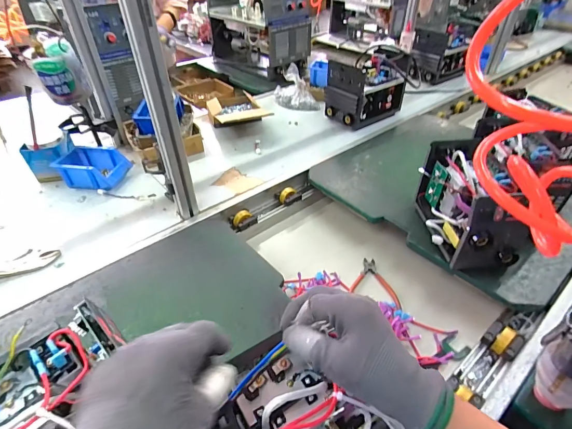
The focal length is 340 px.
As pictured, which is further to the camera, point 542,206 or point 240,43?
point 240,43

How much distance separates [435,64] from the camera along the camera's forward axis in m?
1.40

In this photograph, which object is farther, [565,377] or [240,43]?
[240,43]

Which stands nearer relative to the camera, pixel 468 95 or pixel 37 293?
pixel 37 293

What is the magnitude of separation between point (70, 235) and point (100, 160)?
0.26m

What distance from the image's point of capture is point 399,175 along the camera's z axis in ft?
2.96

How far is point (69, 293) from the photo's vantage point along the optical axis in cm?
62.6

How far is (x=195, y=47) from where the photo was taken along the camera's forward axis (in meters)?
2.01

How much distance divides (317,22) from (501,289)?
2.18 meters

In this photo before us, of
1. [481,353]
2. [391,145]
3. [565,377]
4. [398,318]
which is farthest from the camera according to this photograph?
[391,145]

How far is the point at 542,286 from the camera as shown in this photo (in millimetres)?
622

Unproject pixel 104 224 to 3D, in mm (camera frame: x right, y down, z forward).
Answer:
(-413, 22, 765)

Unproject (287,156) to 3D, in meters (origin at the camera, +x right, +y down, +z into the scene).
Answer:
(0.005, -0.171, 0.984)

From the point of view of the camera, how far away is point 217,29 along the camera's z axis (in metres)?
1.66

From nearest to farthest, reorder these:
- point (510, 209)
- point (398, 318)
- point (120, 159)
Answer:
1. point (510, 209)
2. point (398, 318)
3. point (120, 159)

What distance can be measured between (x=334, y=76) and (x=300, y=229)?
0.55 m

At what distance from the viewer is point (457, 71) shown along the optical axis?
1437mm

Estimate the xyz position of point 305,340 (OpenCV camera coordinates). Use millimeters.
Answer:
(17, 106, 283)

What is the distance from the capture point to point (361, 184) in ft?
2.88

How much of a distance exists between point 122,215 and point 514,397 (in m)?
0.81

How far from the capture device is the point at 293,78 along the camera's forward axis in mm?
1305

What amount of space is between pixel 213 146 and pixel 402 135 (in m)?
0.66

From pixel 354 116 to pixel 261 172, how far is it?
38.7 centimetres
